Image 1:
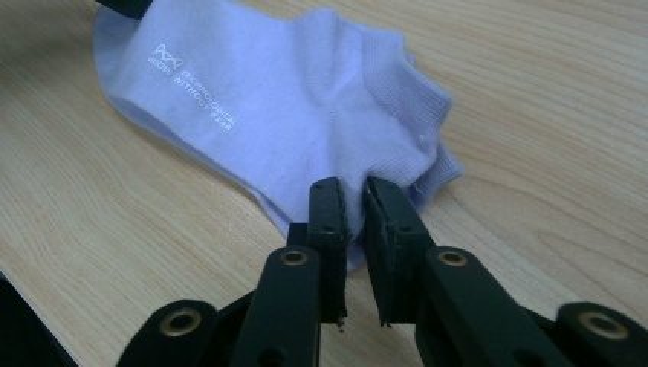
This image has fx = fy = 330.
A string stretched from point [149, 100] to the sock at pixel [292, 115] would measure 48 mm.
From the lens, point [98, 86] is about 166 mm away.
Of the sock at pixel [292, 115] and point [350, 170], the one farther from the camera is the sock at pixel [292, 115].
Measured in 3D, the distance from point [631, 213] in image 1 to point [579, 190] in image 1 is 17 mm.
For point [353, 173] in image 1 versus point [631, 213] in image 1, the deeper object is point [631, 213] in image 1.
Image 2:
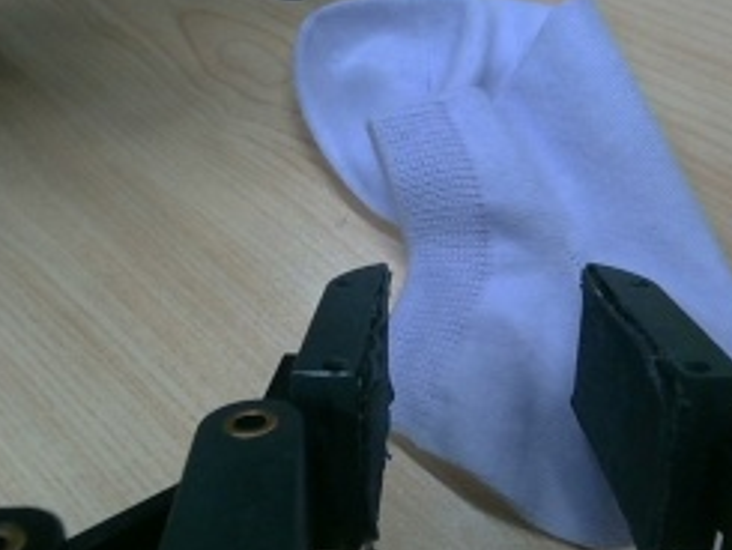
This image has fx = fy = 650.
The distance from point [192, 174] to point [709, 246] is 118 mm.
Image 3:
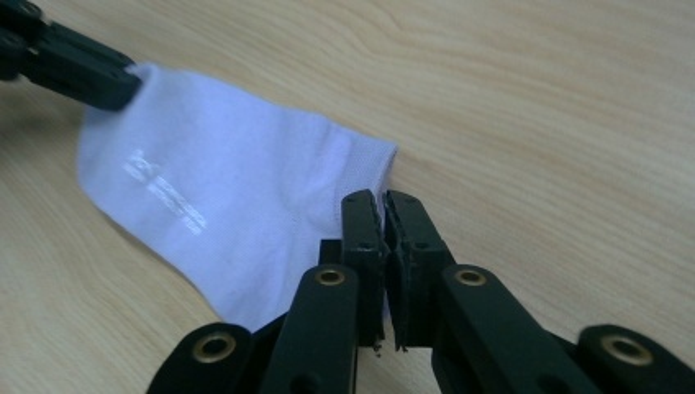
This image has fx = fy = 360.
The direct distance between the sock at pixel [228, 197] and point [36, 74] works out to 102 mm.
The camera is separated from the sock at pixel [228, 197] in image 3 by 151 mm.
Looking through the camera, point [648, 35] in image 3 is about 186 mm away.
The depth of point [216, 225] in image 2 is 156 mm.
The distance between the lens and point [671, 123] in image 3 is 159 mm.
